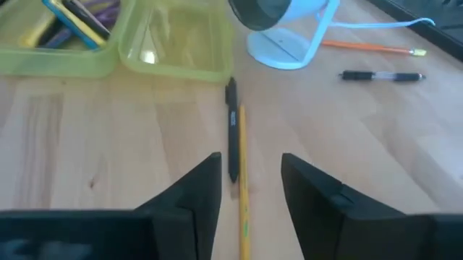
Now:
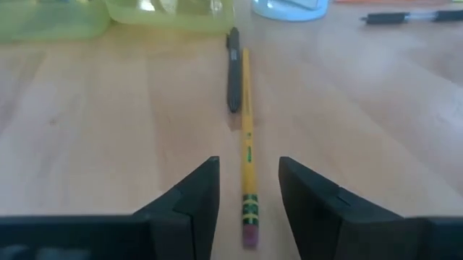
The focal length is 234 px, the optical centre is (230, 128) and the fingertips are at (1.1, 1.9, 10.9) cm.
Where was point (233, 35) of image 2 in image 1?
[231, 89]
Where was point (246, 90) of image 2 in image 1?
[243, 158]
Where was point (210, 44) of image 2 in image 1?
[209, 92]
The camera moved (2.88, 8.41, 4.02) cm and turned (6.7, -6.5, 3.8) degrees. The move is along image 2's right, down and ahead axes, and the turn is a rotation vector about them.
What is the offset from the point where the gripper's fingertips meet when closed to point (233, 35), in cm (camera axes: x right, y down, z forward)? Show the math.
Match in image 1: (231, 89)
Lens distortion: small
Corrected for the turn = (231, 89) rotated by (-6.7, 6.5, -3.8) degrees = (256, 116)
Disparity in y = 116 − 35 = 81 px
Pixels from centre = 116 − 128 = -12 px
Depth = (focal length × move down − pixels from centre × move ahead) / disparity = (234 × 8.41 − (-12) × 4.02) / 81 = (1967.94 − (-48.24)) / 81 = 2016.18 / 81 = 24.9 cm
Right of the camera = (x − centre x) × depth / focal length = (233 − 230) × 24.9 / 234 = 0.3 cm
Down from the camera = (y − centre y) × depth / focal length = (35 − 128) × 24.9 / 234 = -9.9 cm
Offset = (right, down, depth) − fingertips = (0.3, -9.9, 24.9) − (1.1, 1.9, 10.9) = (-0.8, -11.8, 14.0) cm
Is that point where the fingertips would close? no
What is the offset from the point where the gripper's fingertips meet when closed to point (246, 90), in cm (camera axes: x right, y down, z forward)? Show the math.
Match in image 1: (243, 158)
Lens distortion: small
Corrected for the turn = (243, 158) rotated by (-6.7, 6.5, -3.8) degrees = (273, 185)
Disparity in y = 185 − 90 = 95 px
Pixels from centre = 185 − 128 = 57 px
Depth = (focal length × move down − pixels from centre × move ahead) / disparity = (234 × 8.41 − 57 × 4.02) / 95 = (1967.94 − 229.14) / 95 = 1738.8 / 95 = 18.3 cm
Right of the camera = (x − centre x) × depth / focal length = (246 − 230) × 18.3 / 234 = 1.3 cm
Down from the camera = (y − centre y) × depth / focal length = (90 − 128) × 18.3 / 234 = -3.0 cm
Offset = (right, down, depth) − fingertips = (1.3, -3.0, 18.3) − (1.1, 1.9, 10.9) = (0.2, -4.9, 7.4) cm
Is that point where the fingertips would close? no
